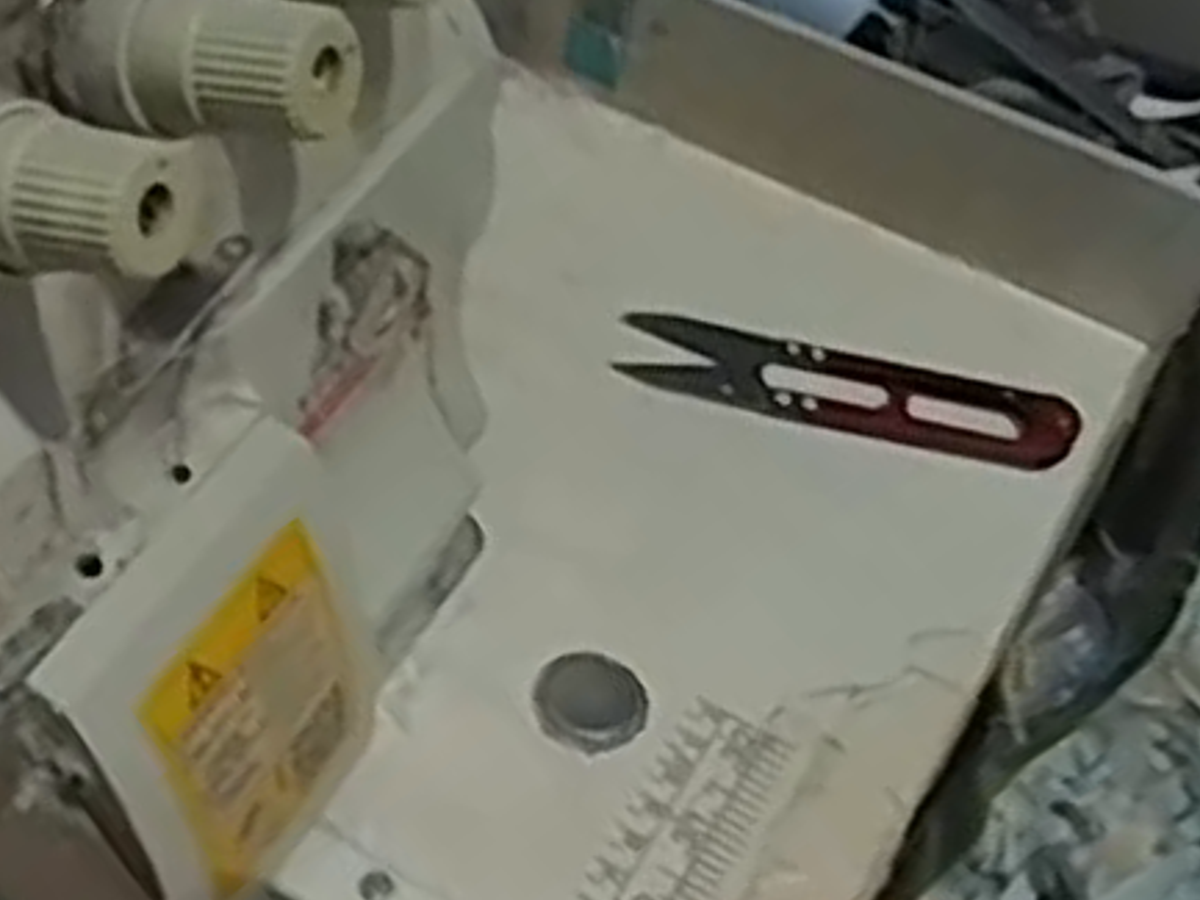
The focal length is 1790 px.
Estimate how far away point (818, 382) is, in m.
0.469
